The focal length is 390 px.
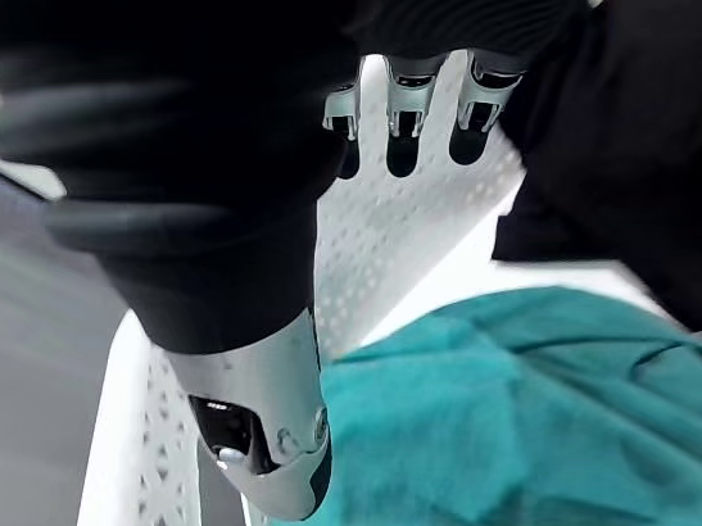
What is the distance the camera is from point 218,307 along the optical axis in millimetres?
56

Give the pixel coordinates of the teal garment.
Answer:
(515,426)

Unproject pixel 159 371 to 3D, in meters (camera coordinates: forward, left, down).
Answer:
(0.205, 0.099, 0.056)

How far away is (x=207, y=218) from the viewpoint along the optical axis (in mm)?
50

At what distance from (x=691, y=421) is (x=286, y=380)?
0.150m

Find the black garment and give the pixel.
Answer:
(656, 182)

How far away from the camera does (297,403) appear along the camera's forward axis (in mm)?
68

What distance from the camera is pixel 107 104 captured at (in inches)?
1.75

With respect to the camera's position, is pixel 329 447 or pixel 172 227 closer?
pixel 172 227

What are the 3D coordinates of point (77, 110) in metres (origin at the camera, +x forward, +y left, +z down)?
(0.045, 0.031, -0.017)

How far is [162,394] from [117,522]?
59 millimetres

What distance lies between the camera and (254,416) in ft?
0.210

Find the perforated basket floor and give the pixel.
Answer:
[388, 246]

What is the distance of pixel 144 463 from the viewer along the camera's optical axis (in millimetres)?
182

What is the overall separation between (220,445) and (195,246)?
1.50 inches

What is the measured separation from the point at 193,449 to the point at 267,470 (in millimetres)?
158

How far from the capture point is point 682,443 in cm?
13.3

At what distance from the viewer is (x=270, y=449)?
0.220 feet

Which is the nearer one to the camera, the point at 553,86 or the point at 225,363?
the point at 225,363
